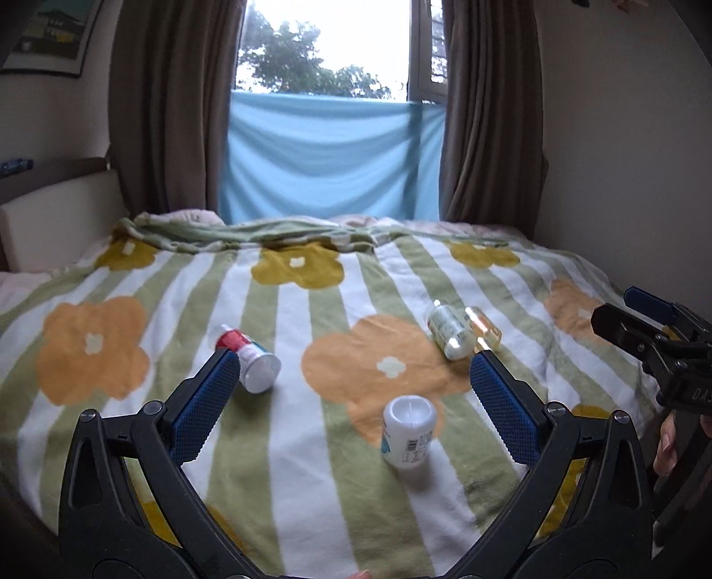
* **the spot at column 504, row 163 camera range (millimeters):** 1134
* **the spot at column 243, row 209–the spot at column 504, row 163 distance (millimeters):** 1271
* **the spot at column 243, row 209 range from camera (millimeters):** 1145
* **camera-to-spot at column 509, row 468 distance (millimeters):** 251
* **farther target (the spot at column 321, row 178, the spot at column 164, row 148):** spot at column 321, row 178
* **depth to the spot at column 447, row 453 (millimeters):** 290
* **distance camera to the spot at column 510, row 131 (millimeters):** 1070
